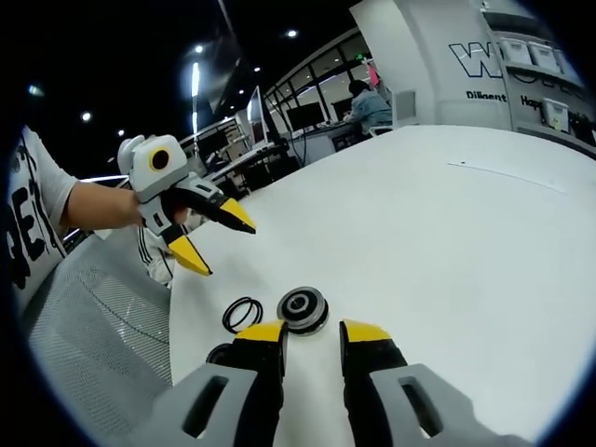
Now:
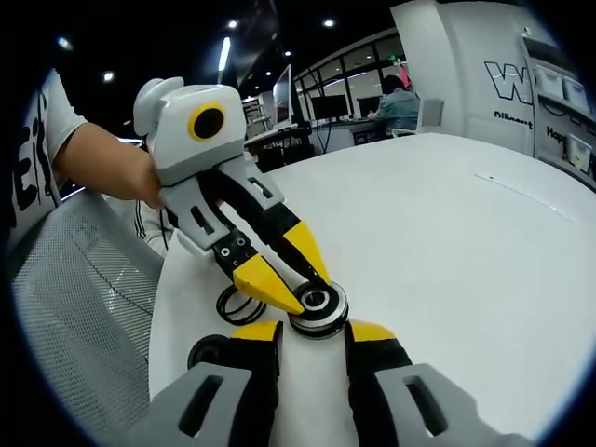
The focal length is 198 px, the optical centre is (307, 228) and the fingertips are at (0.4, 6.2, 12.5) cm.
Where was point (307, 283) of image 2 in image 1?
[291, 291]
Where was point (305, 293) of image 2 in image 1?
[290, 299]
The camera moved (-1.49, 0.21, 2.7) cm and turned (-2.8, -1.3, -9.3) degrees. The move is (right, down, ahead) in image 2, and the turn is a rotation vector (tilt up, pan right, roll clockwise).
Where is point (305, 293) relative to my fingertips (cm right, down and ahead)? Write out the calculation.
Same point in image 1: (290, 299)
Lens distortion: too large to triangulate
Estimated depth ~ 13.1 cm
Right of the camera ~ -0.1 cm
Down from the camera ~ 4.5 cm
From the fingertips = (right, down, depth) - fingertips = (-0.1, 4.5, 13.1) - (0.4, 6.2, 12.5) = (-0.5, -1.7, 0.6) cm
Is that point where the fingertips would close? maybe
